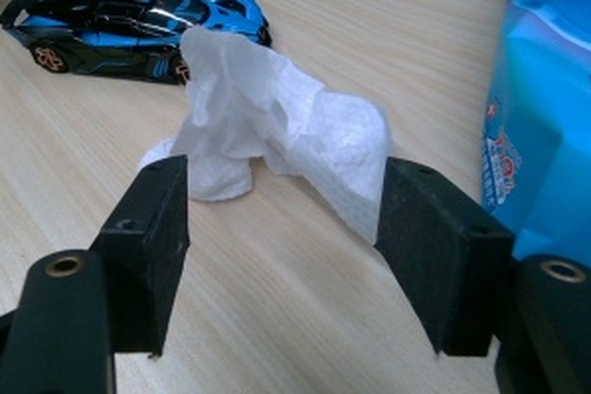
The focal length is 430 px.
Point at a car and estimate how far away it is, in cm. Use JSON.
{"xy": [99, 24], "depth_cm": 23.7}
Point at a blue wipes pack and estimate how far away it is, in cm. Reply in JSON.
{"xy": [574, 113], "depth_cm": 12.3}
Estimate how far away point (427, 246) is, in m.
0.079
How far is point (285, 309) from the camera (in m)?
0.155
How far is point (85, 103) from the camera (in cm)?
23.6
